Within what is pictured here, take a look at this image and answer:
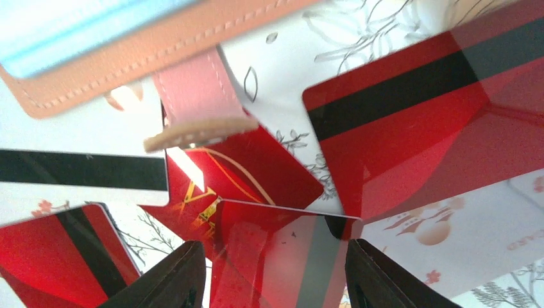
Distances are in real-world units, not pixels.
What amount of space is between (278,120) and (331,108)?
1.7 cm

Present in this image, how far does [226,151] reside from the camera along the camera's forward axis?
92 mm

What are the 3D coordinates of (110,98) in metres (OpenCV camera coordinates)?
(-0.051, -0.018, 0.086)

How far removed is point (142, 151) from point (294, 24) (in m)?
0.063

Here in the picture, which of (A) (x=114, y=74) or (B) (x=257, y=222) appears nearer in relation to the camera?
(A) (x=114, y=74)

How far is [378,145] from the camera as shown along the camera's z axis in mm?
90

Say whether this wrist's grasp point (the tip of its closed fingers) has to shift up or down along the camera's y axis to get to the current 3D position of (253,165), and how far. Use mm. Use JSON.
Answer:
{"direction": "up", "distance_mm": 31}

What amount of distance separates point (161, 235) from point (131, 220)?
0.012 metres

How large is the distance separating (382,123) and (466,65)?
1.14 inches

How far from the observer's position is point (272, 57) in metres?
0.082

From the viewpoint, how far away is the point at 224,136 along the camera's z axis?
0.089 metres

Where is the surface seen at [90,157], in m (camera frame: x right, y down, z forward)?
(-0.063, 0.000, 0.094)

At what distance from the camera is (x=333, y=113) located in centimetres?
8.7

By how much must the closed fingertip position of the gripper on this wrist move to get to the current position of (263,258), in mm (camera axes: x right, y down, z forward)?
(-5, 6, 11)

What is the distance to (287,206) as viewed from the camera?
99 millimetres

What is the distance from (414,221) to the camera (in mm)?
100

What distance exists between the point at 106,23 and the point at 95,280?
100mm

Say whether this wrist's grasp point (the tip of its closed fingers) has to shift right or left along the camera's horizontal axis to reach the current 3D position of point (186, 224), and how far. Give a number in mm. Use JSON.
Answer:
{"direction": "left", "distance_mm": 34}

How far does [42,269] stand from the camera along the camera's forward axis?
112 millimetres

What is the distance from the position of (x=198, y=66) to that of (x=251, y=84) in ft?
0.054

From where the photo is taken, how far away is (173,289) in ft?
0.234

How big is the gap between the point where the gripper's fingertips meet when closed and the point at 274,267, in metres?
0.016

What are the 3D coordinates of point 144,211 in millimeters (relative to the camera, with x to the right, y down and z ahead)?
(-48, 20, 102)
